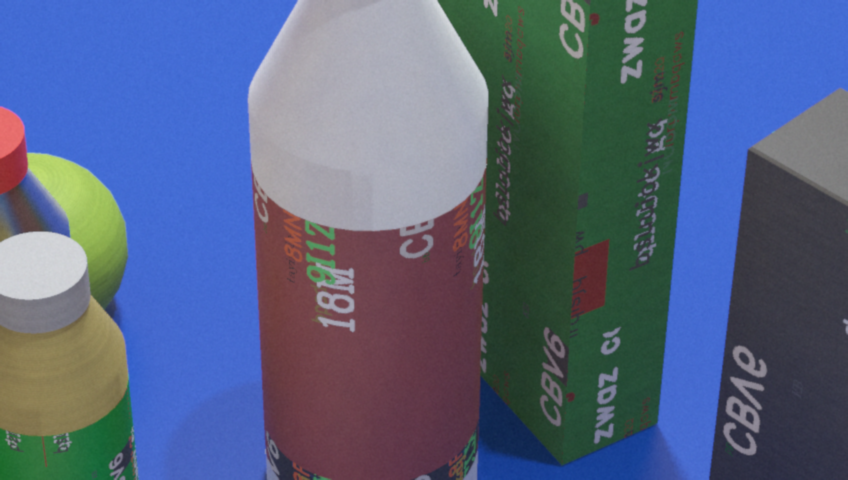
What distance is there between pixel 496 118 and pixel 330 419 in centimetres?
10.7

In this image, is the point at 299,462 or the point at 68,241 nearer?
the point at 68,241

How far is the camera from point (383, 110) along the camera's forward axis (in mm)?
665

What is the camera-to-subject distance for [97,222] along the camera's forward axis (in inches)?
32.01

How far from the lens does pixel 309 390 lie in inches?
28.73

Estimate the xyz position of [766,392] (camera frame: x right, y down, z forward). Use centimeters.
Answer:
(9.8, 4.3, 69.1)

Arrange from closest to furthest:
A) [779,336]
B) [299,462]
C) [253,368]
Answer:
[779,336], [299,462], [253,368]

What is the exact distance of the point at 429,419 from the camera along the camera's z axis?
2.421ft

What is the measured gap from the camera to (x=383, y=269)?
693 mm

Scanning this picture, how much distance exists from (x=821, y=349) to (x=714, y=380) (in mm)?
165

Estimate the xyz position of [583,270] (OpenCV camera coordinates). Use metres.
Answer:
(0.049, 0.009, 0.744)

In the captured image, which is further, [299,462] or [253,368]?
[253,368]

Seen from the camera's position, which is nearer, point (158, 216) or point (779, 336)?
point (779, 336)

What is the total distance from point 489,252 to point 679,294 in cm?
10.2

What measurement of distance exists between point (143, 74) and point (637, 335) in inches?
10.83

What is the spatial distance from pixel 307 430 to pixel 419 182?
10.5 centimetres

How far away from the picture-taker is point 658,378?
797mm

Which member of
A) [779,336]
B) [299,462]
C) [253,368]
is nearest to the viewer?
[779,336]

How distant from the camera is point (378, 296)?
0.699 m

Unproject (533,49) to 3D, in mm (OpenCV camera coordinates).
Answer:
(32, -56, 716)

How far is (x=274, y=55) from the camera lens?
682 mm

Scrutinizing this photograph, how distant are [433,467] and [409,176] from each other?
0.390 ft

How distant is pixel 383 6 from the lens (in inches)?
25.94
